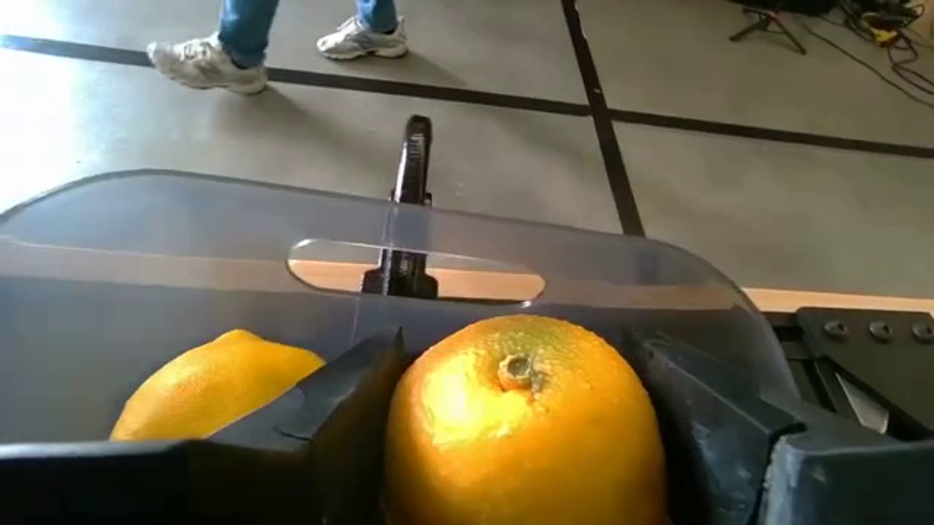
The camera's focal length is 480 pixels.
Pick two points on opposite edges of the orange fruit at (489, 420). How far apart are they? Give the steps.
Real size ≈ 4.5 cm
Endpoints: (388, 420), (655, 420)
Size in the image = 655 - 388 = 267 px
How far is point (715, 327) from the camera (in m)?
0.11
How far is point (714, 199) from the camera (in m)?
1.62
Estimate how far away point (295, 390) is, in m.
0.07
